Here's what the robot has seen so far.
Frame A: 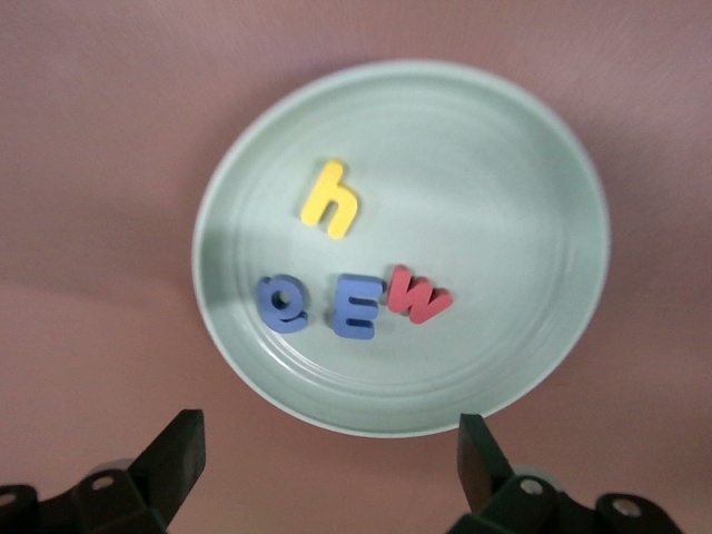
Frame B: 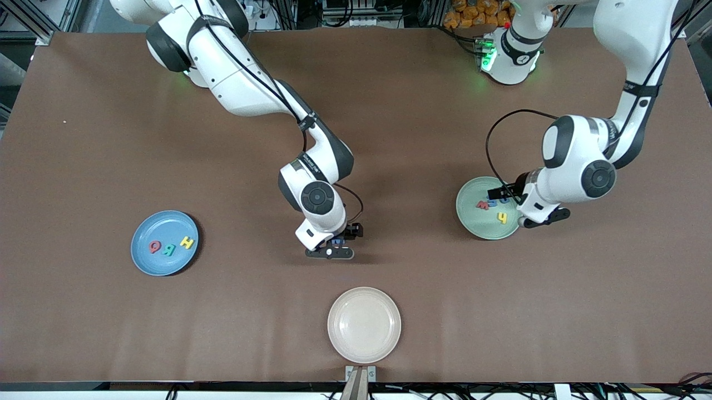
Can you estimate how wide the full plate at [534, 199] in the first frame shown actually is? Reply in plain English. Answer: It's about 0.195 m across.
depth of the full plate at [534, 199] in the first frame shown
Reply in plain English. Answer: Its depth is about 0.212 m.
